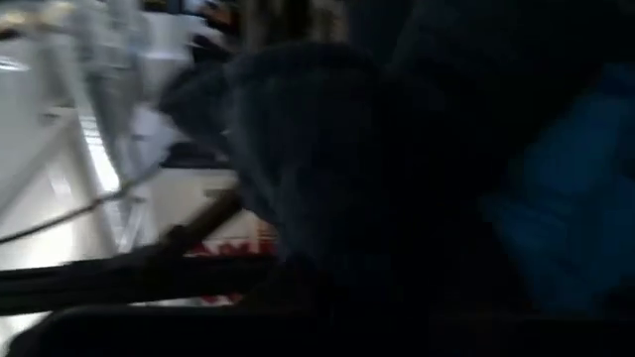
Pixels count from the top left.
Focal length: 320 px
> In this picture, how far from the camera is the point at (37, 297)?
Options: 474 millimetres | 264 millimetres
264 millimetres
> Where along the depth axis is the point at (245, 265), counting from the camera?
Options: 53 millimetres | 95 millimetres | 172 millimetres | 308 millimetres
308 millimetres
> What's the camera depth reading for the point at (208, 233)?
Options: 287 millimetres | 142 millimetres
287 millimetres
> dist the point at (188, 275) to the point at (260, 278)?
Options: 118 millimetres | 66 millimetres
66 millimetres
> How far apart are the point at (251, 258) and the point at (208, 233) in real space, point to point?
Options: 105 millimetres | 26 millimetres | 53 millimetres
53 millimetres
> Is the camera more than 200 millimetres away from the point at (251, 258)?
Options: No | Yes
Yes
